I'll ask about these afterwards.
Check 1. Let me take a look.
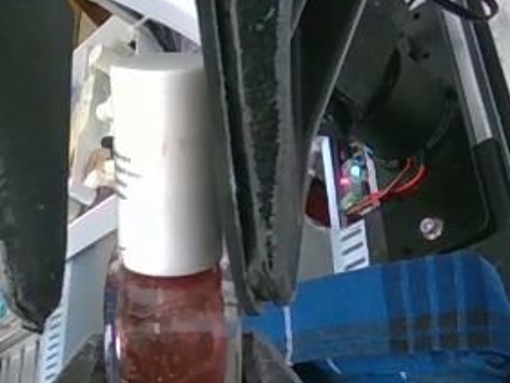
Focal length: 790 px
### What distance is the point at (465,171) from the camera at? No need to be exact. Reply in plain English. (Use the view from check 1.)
I'd say 490 mm.

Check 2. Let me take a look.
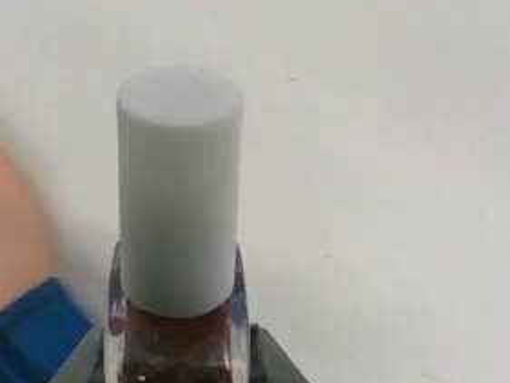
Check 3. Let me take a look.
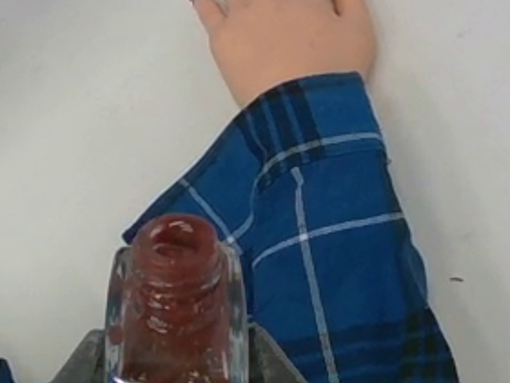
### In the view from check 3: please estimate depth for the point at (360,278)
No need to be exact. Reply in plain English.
Around 323 mm.

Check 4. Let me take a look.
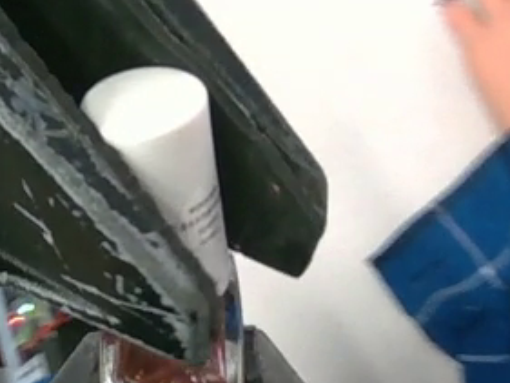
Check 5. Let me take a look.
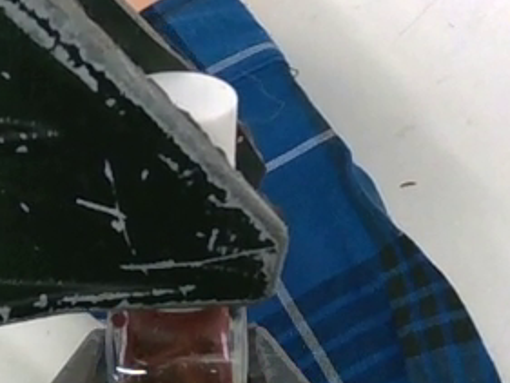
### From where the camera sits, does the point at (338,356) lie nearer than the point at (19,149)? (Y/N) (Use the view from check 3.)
Y.

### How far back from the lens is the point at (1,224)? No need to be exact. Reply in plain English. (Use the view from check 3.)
The camera is 456 mm from the point at (1,224).

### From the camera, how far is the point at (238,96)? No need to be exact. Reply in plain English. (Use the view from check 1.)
The point at (238,96) sits about 102 mm away.

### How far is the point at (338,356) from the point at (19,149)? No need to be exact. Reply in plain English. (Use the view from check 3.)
Roughly 267 mm in a straight line.

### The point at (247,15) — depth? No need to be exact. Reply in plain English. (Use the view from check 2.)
It's roughly 387 mm from the lens.

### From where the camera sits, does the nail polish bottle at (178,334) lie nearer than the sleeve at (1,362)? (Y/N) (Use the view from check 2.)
Y.

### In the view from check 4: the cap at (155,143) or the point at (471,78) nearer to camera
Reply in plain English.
The cap at (155,143).

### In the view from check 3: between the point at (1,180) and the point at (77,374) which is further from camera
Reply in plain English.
The point at (1,180) is the farther one.

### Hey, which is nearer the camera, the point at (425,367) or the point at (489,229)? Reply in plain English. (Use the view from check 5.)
Should be the point at (425,367).

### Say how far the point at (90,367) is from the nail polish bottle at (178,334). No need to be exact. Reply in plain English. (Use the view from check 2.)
About 18 mm.

